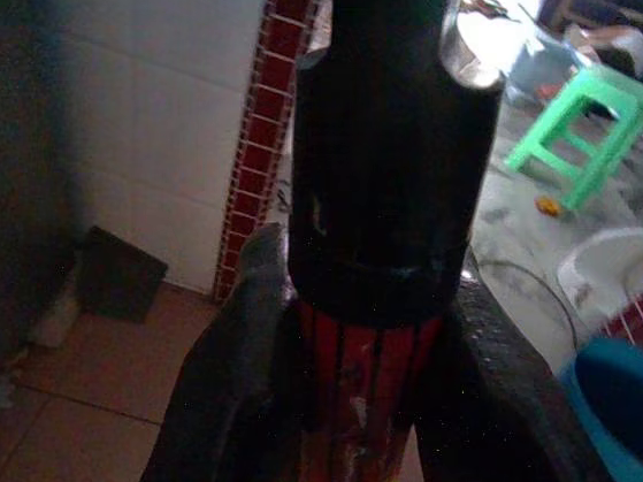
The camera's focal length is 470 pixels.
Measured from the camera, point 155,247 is 36.9 in away.
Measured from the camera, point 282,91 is 25.6 in away.
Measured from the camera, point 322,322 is 2.5 in away.
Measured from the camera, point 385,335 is 2.4 in away.
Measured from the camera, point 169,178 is 32.0 in away.
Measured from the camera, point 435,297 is 2.4 in away.
